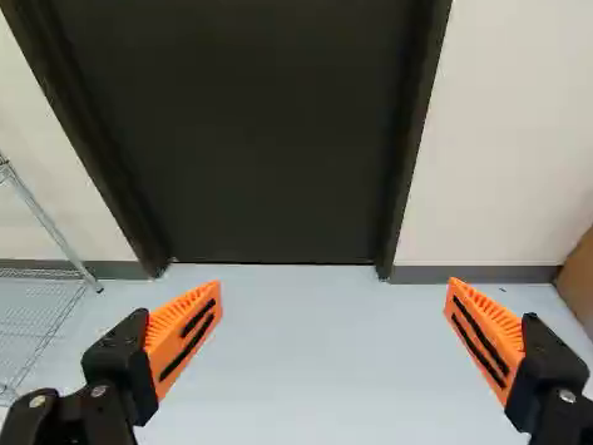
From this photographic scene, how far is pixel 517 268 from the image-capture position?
1083 mm

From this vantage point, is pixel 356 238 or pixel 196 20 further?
pixel 356 238

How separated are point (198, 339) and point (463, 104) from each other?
0.875m

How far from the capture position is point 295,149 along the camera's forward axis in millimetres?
973

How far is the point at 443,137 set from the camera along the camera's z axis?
83.1 centimetres

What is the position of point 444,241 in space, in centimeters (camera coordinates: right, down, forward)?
(54.9, 6.9, 105.9)

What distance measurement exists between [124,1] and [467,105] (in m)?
0.906

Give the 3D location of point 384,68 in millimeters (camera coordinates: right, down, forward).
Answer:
(234, -412, 772)

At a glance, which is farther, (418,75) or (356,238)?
(356,238)

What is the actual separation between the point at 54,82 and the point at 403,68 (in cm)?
90.1

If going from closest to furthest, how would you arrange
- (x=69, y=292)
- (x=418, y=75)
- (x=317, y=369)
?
(x=418, y=75), (x=317, y=369), (x=69, y=292)

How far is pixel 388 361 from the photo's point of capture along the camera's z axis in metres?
0.966

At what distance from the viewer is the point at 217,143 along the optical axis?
99.6 cm

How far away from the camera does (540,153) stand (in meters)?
0.805

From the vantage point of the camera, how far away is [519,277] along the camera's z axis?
3.632 ft

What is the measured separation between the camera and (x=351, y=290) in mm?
1186

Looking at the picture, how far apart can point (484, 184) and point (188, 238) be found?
1.122 meters

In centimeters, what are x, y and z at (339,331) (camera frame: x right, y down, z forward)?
(15.4, 39.0, 106.1)

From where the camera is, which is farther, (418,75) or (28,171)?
(28,171)

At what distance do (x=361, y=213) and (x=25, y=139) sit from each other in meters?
1.089

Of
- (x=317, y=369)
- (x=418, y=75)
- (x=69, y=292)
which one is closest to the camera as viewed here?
(x=418, y=75)

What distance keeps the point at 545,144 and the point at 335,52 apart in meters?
0.655

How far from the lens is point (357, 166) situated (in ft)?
3.204
